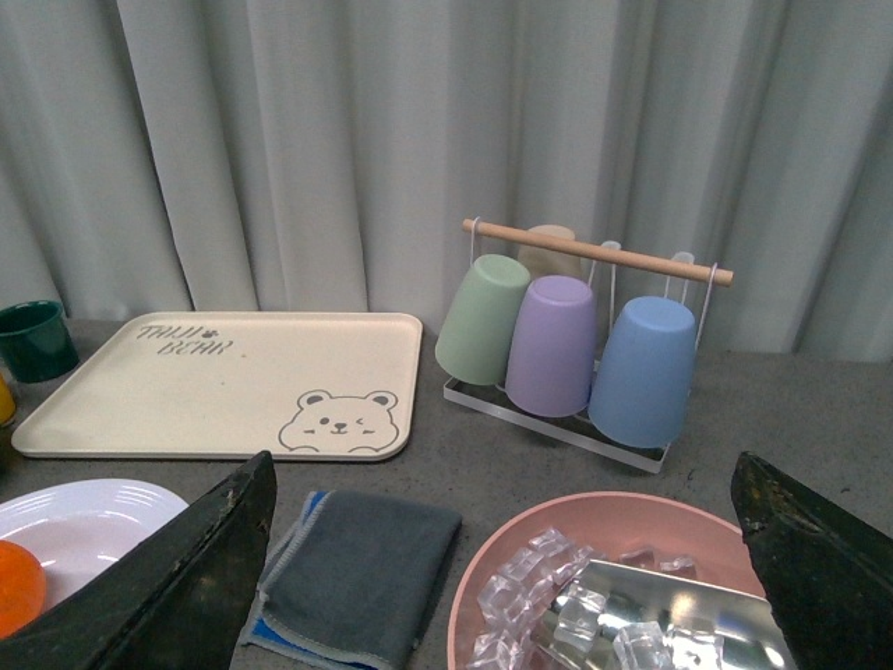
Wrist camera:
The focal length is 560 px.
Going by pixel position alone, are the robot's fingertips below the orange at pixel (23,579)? No
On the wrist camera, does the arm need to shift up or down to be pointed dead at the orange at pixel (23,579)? down
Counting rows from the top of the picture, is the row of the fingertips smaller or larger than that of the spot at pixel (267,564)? Smaller
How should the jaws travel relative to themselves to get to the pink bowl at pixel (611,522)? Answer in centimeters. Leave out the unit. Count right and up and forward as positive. 9.5, -20.3, 16.9
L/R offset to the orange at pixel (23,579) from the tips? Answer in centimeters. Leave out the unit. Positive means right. -28.8
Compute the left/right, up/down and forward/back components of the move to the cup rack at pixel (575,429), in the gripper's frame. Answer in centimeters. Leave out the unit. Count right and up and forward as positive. 11.3, -26.6, 33.9
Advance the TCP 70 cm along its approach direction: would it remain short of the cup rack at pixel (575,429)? No
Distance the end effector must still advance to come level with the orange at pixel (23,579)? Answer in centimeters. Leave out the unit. 15.9
